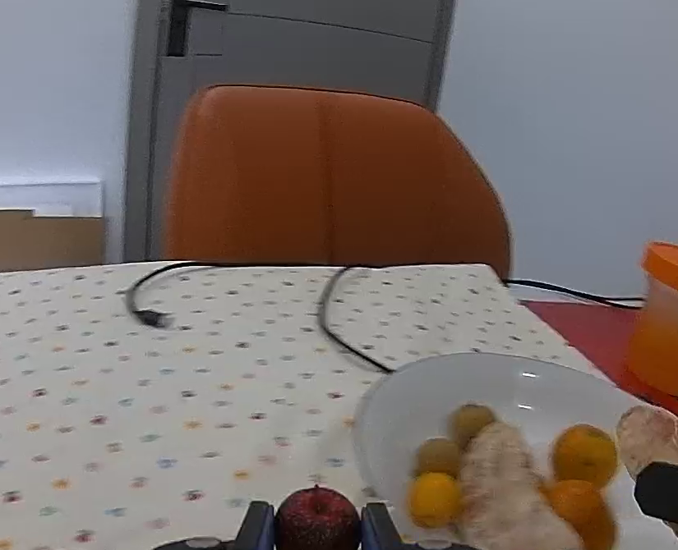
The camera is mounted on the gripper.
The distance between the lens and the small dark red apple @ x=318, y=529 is 5.4 inches.
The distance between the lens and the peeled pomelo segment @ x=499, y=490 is 9.9 inches.
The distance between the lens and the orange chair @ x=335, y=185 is 29.6 inches.
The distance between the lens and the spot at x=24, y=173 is 59.9 inches.
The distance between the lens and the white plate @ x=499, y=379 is 14.0 inches.
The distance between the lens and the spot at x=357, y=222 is 30.1 inches.
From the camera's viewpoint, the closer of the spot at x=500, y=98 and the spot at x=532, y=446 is the spot at x=532, y=446.
